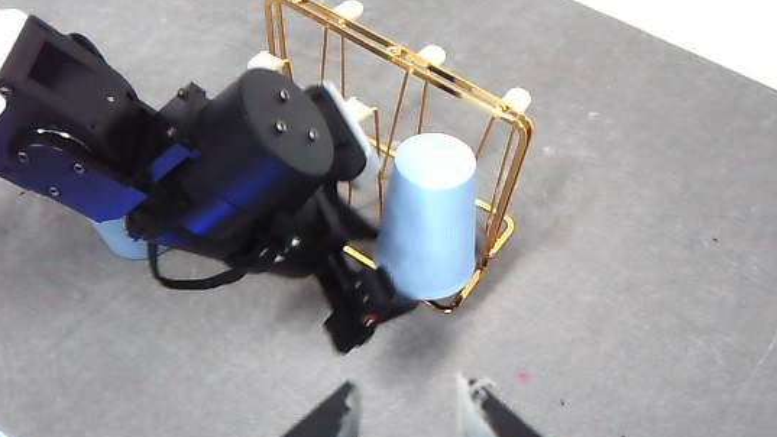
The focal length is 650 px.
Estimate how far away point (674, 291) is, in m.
0.59
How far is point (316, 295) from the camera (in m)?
0.54
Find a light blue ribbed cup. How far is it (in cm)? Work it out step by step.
Position in the image: (427, 238)
Edge pixels: (425, 133), (425, 298)
Apparent size = 298 - 133 = 165 px
Actual size ~ 12.7 cm
Depth = focal length * actual size / apparent size = 650 * 12.7 / 165 = 50.0 cm
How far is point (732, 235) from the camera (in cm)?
63.7
